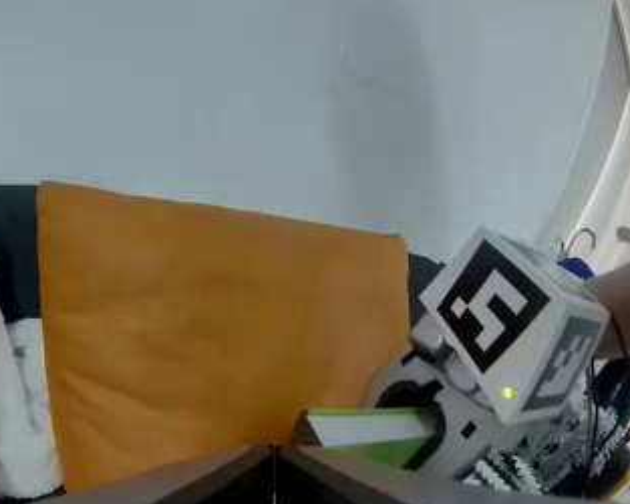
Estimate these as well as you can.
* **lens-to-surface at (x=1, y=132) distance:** 25.5 cm
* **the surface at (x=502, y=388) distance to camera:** 12.9 cm
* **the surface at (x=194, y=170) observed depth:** 42.1 cm
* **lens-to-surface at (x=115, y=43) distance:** 30.3 cm
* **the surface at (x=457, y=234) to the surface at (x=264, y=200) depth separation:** 33.8 cm
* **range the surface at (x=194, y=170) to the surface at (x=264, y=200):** 12.6 cm
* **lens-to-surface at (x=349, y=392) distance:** 36.1 cm
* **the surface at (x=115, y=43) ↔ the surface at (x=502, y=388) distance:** 50.1 cm
